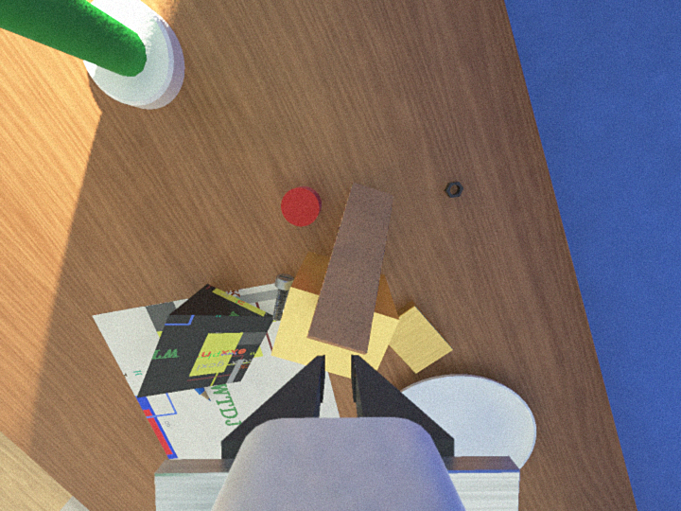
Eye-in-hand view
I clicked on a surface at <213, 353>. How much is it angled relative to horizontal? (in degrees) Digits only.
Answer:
39
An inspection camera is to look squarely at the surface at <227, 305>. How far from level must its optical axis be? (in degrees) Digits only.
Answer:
0
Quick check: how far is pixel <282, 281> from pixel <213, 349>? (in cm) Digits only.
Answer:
12.2
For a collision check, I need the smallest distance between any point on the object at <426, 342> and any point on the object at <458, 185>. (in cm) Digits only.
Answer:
13.2
